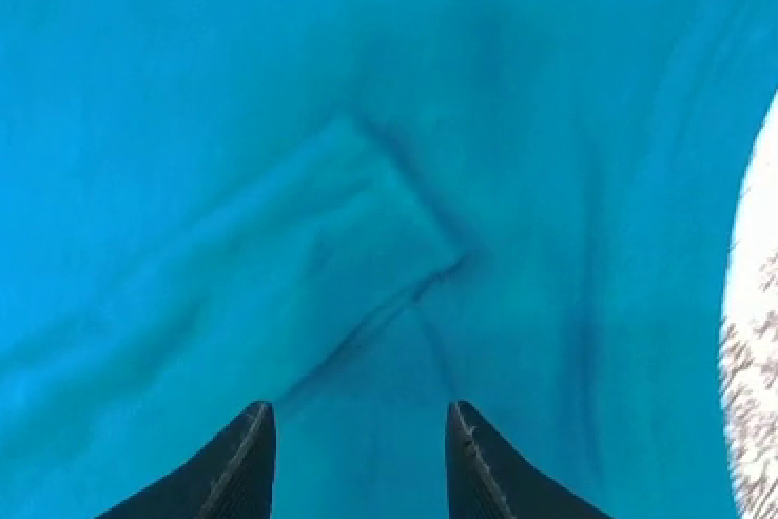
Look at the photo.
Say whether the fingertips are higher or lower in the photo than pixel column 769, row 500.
In the photo, the fingertips appear higher than pixel column 769, row 500.
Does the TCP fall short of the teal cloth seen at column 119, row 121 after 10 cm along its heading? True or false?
False
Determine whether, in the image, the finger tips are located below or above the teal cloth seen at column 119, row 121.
The finger tips appear below the teal cloth seen at column 119, row 121 in the image.
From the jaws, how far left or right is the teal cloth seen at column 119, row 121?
It's 53 mm to the left.
